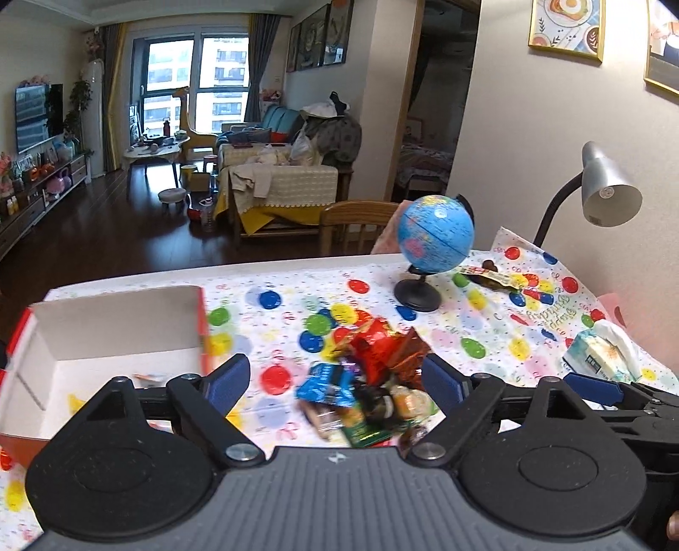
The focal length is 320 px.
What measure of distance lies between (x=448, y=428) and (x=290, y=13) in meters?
4.742

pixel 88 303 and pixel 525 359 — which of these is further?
pixel 525 359

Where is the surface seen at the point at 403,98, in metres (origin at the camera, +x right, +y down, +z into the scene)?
(0.467, -1.273, 1.911)

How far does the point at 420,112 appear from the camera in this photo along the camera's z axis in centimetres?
448.9

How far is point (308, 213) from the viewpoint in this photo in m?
2.091

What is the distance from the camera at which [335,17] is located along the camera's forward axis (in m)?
1.993

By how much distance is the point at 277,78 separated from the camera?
3820 millimetres

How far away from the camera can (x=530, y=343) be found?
1.626 feet

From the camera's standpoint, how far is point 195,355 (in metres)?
0.414

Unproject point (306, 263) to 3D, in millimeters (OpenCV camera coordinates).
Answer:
(-61, -39, 660)

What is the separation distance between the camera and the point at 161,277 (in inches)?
21.77

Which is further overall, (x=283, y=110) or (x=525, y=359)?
(x=283, y=110)

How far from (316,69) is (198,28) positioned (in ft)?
7.739

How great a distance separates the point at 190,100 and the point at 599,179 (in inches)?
192.77

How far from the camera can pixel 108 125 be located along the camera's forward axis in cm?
314.8

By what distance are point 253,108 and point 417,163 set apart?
2.520 metres

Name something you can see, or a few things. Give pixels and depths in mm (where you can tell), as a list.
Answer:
- wooden chair [357, 225]
- grey desk lamp [607, 191]
- flat wrapper [492, 276]: 663 mm
- box [115, 322]: 354 mm
- tissue pack [603, 356]: 396 mm
- orange-printed wrapper [149, 377]

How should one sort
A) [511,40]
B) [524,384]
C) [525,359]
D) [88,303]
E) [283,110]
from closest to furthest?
1. [88,303]
2. [524,384]
3. [525,359]
4. [511,40]
5. [283,110]
